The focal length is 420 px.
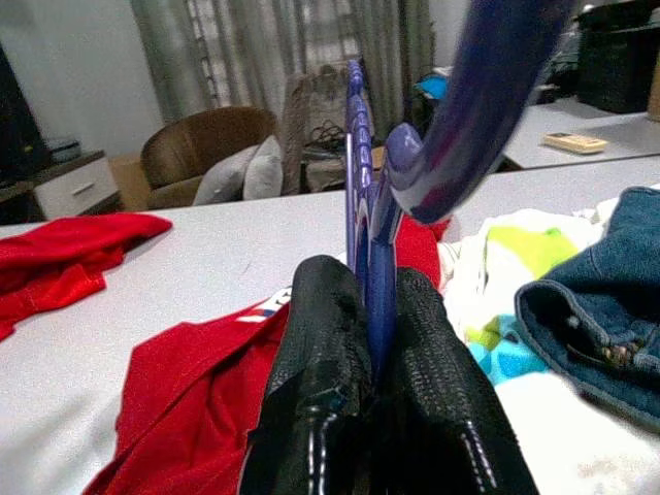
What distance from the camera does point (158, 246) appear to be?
657mm

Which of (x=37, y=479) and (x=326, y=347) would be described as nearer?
(x=326, y=347)

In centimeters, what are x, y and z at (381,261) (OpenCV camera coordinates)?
(1.0, 0.3, 7.8)

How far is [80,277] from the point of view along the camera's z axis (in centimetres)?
55.4

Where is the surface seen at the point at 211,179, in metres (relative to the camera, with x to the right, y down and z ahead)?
(-0.436, -0.241, 1.547)

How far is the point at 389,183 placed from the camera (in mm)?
63

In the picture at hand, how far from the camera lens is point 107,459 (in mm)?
302

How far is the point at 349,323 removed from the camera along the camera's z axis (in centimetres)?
6.8

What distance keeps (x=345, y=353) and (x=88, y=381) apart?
1.339 ft

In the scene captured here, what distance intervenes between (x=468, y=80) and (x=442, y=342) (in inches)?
1.54

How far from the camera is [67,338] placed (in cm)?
45.4

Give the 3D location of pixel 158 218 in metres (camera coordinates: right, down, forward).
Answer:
(-0.282, -0.045, 0.688)

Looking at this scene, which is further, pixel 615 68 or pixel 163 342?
pixel 615 68

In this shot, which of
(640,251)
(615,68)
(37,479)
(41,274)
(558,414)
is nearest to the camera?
(558,414)

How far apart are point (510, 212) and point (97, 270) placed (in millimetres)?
578

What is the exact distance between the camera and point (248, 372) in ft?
1.017

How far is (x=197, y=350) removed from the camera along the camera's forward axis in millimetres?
327

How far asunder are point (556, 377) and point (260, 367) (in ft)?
0.660

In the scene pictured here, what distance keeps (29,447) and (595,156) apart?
0.874 meters

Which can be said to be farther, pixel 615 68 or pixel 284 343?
pixel 615 68

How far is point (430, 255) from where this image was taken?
40.8 cm

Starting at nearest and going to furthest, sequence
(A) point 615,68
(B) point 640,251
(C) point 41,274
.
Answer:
(B) point 640,251, (C) point 41,274, (A) point 615,68

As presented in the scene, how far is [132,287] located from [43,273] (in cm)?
11.3
